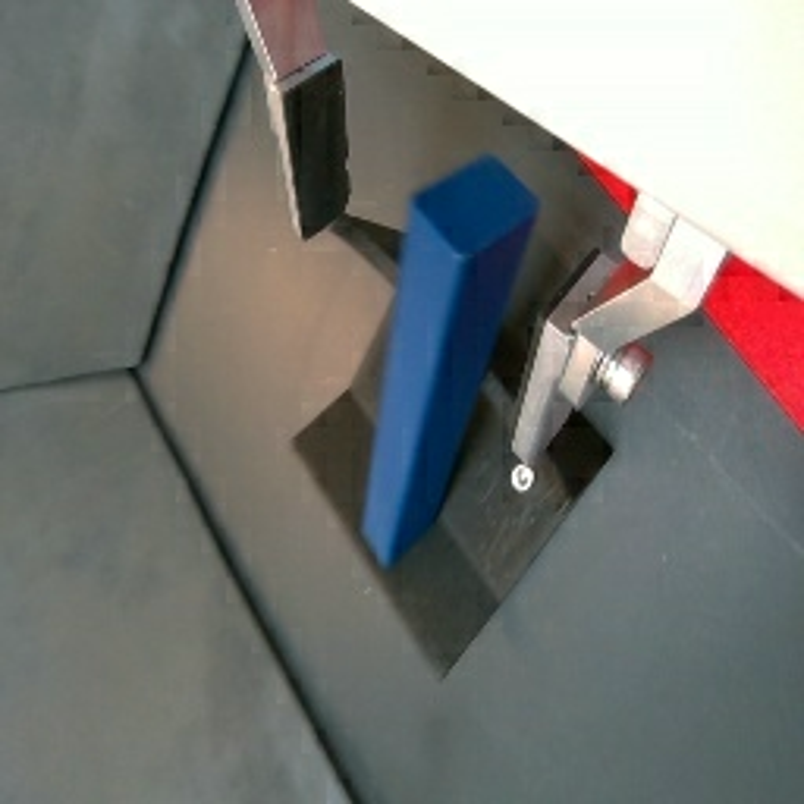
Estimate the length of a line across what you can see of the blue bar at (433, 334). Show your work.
True size: about 14.6 cm
Opposite edges: (368, 539), (489, 159)
Size in the image = sqrt((489 - 368)^2 + (539 - 159)^2) = 399 px
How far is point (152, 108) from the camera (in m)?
0.322
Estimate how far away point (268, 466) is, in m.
0.332
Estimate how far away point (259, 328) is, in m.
0.327
